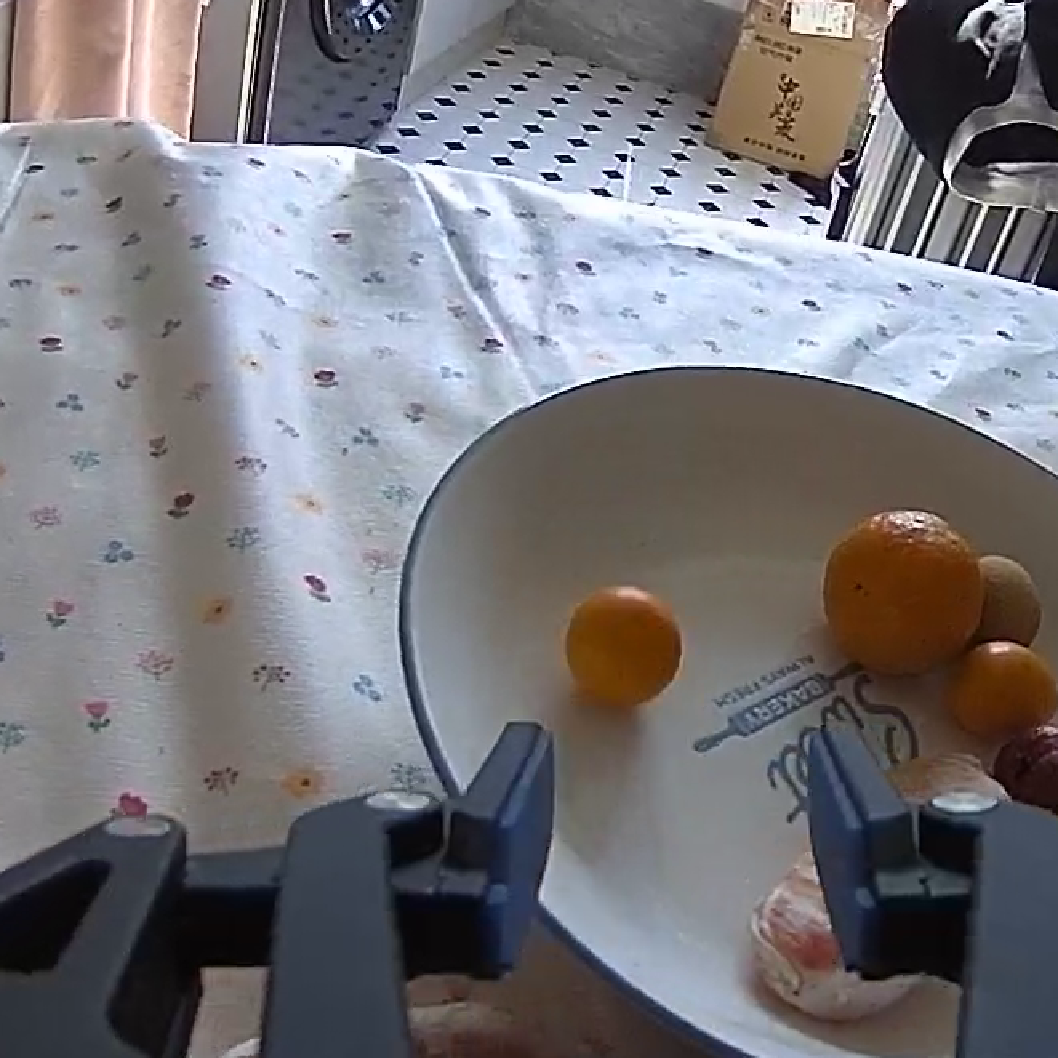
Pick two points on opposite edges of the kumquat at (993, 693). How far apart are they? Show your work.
Real span ~ 2.6 cm
Edge pixels: (951, 716), (1047, 665)
Span in pixels = sqrt((1047 - 951)**2 + (716 - 665)**2) = 109 px
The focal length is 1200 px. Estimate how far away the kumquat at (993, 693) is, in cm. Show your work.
Distance = focal length * real span / span in pixels = 1200 * 2.6 / 109 = 28.6 cm
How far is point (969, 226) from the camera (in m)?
1.250
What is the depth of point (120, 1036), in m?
0.064
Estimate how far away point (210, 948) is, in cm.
8.7
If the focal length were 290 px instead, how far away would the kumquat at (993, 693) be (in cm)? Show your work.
Distance = focal length * real span / span in pixels = 290 * 2.6 / 109 = 6.9 cm
